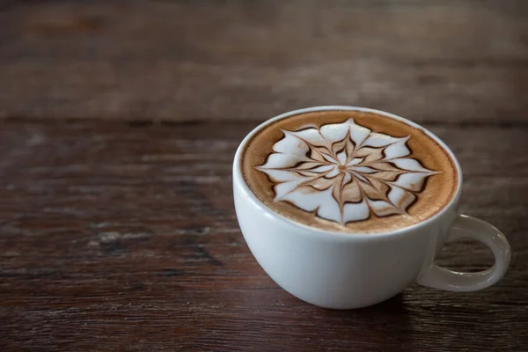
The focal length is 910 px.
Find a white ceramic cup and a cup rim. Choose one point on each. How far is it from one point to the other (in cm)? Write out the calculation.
White ceramic cup: at (357, 252), depth ≈ 36.4 cm
Cup rim: at (333, 232), depth ≈ 36.3 cm
Difference across the image ≈ 1.3 cm
Depth difference = 36.4 - 36.3 = 0.1 cm
Straight-line distance = sqrt(difference across the image^2 + depth difference^2) = sqrt(1.3^2 + 0.1^2) = 1.3 cm
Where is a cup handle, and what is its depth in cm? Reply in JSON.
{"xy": [471, 278], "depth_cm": 40.6}
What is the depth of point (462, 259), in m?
0.442
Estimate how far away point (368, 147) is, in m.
0.417
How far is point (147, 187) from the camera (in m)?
0.497
